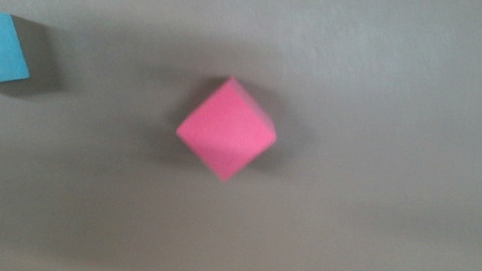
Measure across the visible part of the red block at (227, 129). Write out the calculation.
Actual size ≈ 6.0 cm
Edge pixels: (202, 102), (254, 158)
Size in pixels = √((254 − 202)² + (158 − 102)²) = 76 px
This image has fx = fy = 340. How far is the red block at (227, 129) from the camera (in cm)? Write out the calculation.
Depth = focal length × actual size ÷ size in pixels = 340 × 6.0 ÷ 76 = 26.8 cm
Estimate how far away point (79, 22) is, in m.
0.313
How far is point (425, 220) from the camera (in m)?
0.346
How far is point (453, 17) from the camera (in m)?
0.286
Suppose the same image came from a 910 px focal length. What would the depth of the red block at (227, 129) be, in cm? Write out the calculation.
Depth = focal length × actual size ÷ size in pixels = 910 × 6.0 ÷ 76 = 71.8 cm
